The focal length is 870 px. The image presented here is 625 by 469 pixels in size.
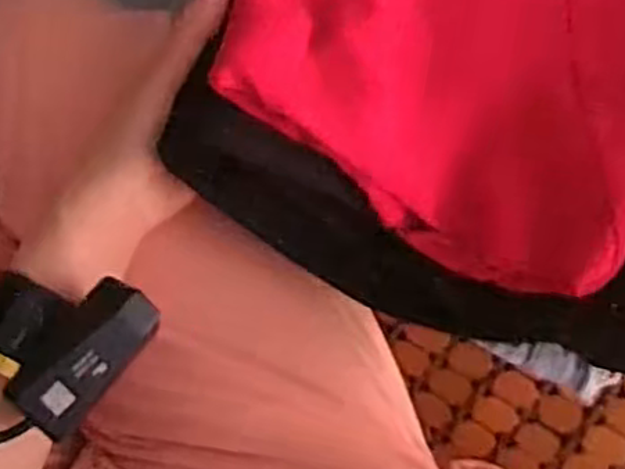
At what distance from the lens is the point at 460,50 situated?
0.408 m

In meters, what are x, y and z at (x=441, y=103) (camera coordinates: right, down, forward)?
(0.052, -0.058, 0.406)

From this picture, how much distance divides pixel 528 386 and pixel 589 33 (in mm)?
217

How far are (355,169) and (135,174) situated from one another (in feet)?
0.324

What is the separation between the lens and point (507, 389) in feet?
1.782

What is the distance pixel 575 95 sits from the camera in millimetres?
413

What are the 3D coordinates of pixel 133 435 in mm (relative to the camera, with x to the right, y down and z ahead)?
(-92, 101, 431)

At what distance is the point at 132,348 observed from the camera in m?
0.359

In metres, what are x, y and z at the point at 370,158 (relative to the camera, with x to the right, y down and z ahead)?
(0.021, -0.033, 0.393)

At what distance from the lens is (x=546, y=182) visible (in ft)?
1.337

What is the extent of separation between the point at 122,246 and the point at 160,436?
98 mm

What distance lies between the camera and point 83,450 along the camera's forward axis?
1.514 ft

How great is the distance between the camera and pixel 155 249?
16.52 inches

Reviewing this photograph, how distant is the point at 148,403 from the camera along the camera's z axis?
1.401ft

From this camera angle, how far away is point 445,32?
0.406 metres
